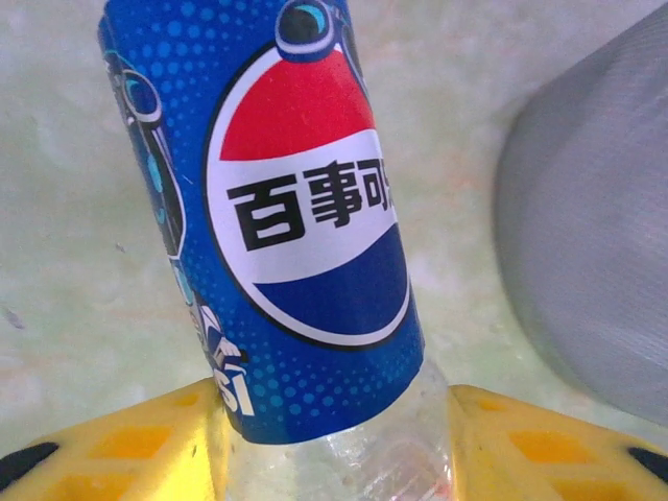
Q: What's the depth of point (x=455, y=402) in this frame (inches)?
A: I'd say 3.2 inches.
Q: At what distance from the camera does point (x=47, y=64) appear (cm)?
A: It's 16.4 centimeters away.
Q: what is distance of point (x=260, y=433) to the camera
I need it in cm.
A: Looks like 7.3 centimeters.
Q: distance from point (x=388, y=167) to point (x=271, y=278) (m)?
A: Straight line: 0.152 meters.
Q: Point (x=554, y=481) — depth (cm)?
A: About 5.5 centimeters.
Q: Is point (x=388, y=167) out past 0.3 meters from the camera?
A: no
